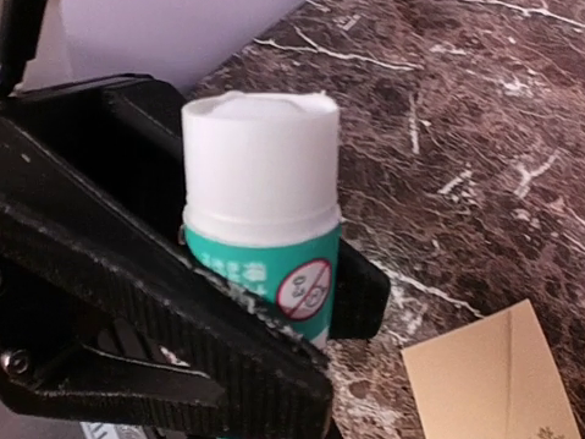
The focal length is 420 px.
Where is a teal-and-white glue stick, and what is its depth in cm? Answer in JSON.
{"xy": [261, 152], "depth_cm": 5.3}
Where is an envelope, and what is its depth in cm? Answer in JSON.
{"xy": [502, 437], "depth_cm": 23.2}
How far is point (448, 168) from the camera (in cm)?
36.9
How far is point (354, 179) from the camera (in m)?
0.409
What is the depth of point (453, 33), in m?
0.459
